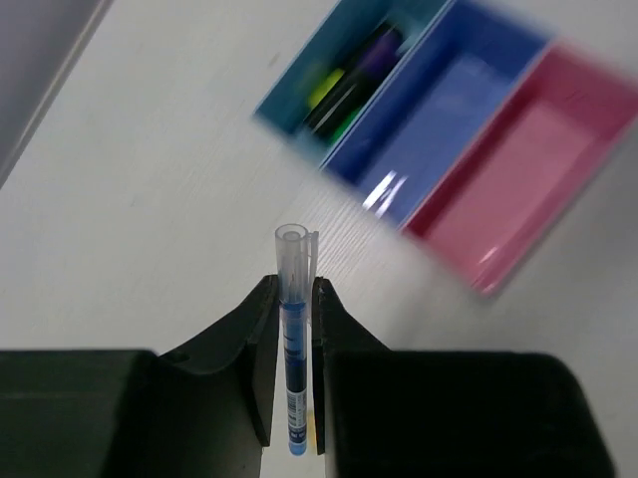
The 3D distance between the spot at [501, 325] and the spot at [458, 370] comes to 325 millimetres.
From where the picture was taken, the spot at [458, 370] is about 33 millimetres away.
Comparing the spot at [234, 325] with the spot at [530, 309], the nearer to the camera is the spot at [234, 325].
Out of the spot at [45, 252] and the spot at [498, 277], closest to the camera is the spot at [498, 277].
